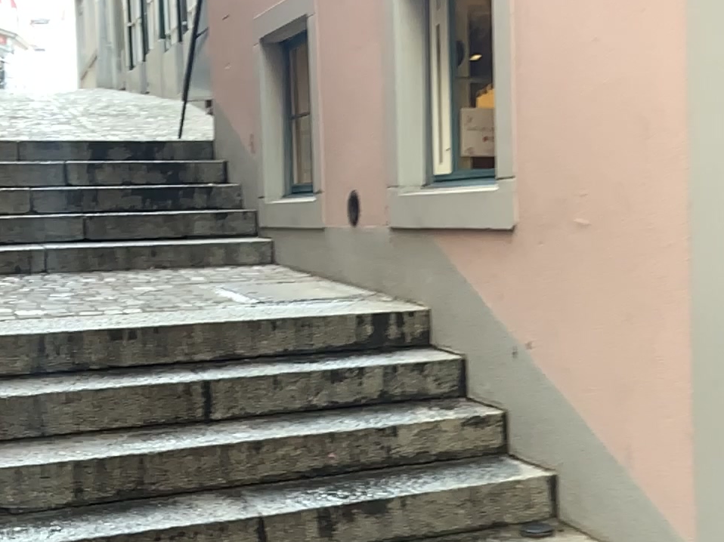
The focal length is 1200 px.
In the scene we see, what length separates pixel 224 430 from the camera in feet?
13.6

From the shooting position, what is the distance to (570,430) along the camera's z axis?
392 cm

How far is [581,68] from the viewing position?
12.3 feet

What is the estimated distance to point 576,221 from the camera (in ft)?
12.6

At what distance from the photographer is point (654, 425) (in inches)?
135

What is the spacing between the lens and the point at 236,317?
4779 millimetres

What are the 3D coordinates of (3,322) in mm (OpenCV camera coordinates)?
(-1316, 193, 4500)

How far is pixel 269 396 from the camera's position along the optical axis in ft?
14.7

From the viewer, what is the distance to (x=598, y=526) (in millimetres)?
3792

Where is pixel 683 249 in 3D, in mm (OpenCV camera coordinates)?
(878, -59, 3250)

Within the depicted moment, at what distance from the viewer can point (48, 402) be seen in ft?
13.7
